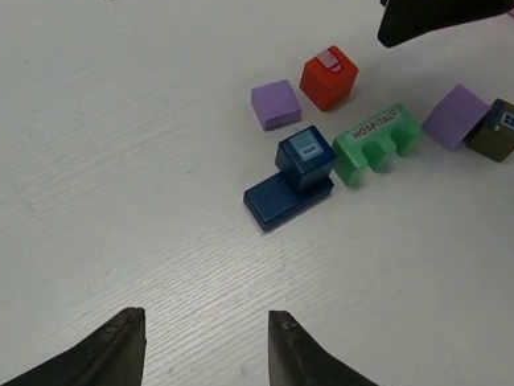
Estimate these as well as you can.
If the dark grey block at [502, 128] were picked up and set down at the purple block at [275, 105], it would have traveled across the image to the left.
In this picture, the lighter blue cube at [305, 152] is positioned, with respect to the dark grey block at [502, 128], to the left.
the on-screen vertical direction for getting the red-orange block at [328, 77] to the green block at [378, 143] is down
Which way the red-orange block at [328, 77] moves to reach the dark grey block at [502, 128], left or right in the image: right.
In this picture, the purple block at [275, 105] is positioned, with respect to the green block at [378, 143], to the left.
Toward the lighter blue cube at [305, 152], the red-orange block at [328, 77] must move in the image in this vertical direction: down.
